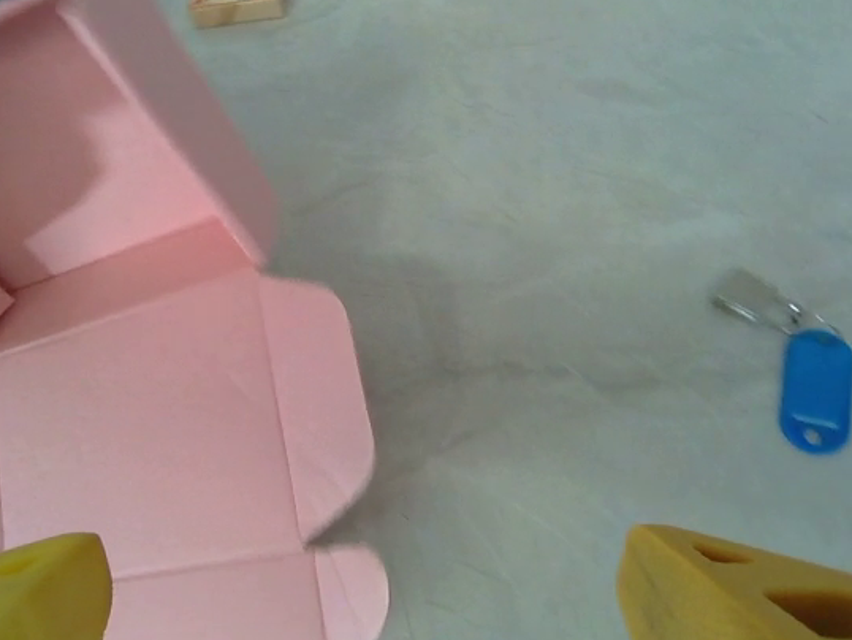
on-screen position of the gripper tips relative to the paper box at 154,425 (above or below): below
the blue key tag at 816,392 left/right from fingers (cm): 17.1 right
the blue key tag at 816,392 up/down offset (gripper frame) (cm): 5.0 down
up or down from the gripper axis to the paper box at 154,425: down
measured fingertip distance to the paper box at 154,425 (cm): 16.3
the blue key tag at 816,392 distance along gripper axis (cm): 12.9
